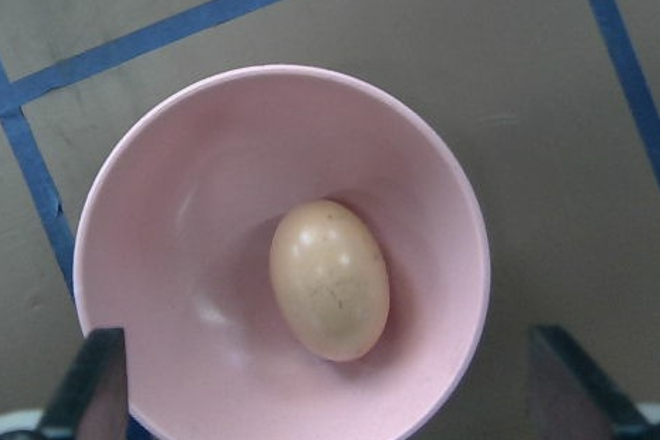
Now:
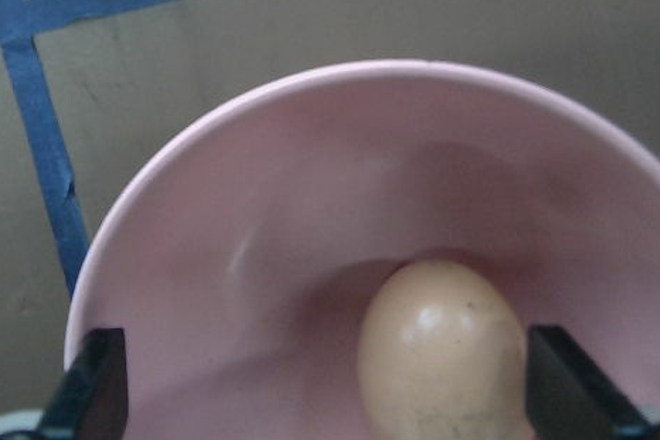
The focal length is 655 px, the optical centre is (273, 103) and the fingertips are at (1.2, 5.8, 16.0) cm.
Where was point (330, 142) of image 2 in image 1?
[227, 136]
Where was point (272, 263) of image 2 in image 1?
[208, 232]
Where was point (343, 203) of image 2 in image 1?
[245, 179]
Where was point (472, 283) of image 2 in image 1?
[331, 206]
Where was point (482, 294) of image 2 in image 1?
[337, 211]
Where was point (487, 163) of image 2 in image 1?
[330, 133]
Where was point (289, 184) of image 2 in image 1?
[208, 173]
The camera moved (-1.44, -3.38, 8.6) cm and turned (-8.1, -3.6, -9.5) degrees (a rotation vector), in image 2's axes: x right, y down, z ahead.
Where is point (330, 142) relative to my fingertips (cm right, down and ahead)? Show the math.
In image 1: (227, 136)
Lens distortion: small
Corrected for the turn = (227, 136) rotated by (8.1, 3.6, 9.5) degrees = (271, 39)
Parallax in y = 39 - 142 = -103 px
Pixels from centre = 39 - 103 = -64 px
Depth = (focal length * move down - pixels from centre * move ahead) / parallax = (655 * (-3.38) - (-64) * 8.6) / (-103) = (-2213.9 - (-550.4)) / (-103) = -1663.5 / (-103) = 16.2 cm
Right of the camera = (x - centre x) * depth / focal length = (330 - 273) * 16.2 / 655 = 1.4 cm
Down from the camera = (y - centre y) * depth / focal length = (142 - 103) * 16.2 / 655 = 1.0 cm
From the fingertips = (right, down, depth) - fingertips = (1.4, 1.0, 16.2) - (1.2, 5.8, 16.0) = (0.2, -4.8, 0.2) cm
Would closing now pinch that exact spot? no
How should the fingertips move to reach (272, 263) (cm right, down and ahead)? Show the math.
In image 1: (208, 232)
Lens distortion: small
Corrected for the turn = (208, 232) rotated by (8.1, 3.6, 9.5) degrees = (238, 129)
Parallax in y = 129 - 263 = -134 px
Pixels from centre = 129 - 103 = 26 px
Depth = (focal length * move down - pixels from centre * move ahead) / parallax = (655 * (-3.38) - 26 * 8.6) / (-134) = (-2213.9 - 223.6) / (-134) = -2437.5 / (-134) = 18.2 cm
Right of the camera = (x - centre x) * depth / focal length = (272 - 273) * 18.2 / 655 = 0.0 cm
Down from the camera = (y - centre y) * depth / focal length = (263 - 103) * 18.2 / 655 = 4.4 cm
From the fingertips = (right, down, depth) - fingertips = (0.0, 4.4, 18.2) - (1.2, 5.8, 16.0) = (-1.2, -1.4, 2.2) cm
Would closing now pinch that exact spot? no
